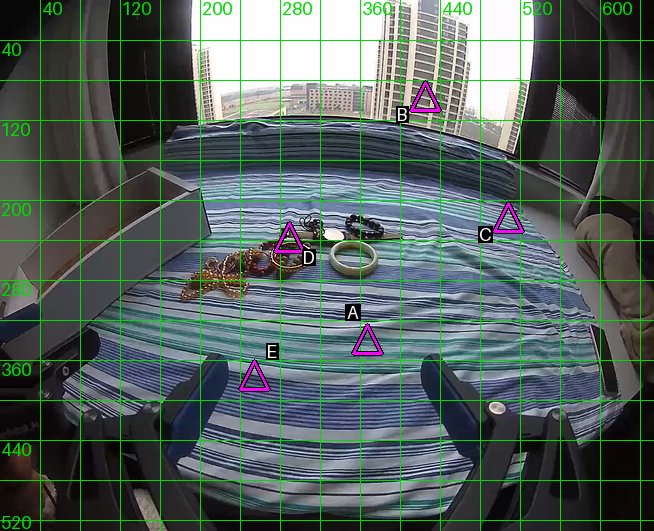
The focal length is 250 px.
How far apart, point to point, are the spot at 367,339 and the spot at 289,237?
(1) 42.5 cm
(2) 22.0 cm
2
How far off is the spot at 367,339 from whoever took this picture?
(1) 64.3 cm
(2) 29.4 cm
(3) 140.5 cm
2
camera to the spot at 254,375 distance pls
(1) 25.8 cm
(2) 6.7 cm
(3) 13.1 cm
1
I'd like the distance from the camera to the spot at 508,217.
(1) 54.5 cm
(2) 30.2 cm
1
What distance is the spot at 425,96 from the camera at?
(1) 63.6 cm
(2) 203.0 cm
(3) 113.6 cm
1
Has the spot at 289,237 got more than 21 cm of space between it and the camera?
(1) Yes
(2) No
1
